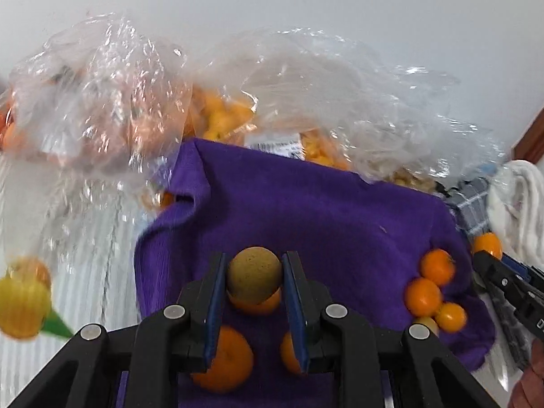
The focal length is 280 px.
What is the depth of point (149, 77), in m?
0.208
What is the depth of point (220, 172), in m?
0.238
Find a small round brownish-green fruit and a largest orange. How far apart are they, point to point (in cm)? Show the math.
Small round brownish-green fruit: at (254, 275), depth ≈ 11.0 cm
Largest orange: at (225, 359), depth ≈ 13.3 cm
Difference in the image plane ≈ 6.2 cm
Depth difference = 13.3 - 11.0 = 2.3 cm
Total distance = √(difference in the image plane² + depth difference²) = √(6.2² + 2.3²) = 6.6 cm
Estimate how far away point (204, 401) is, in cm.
11.6
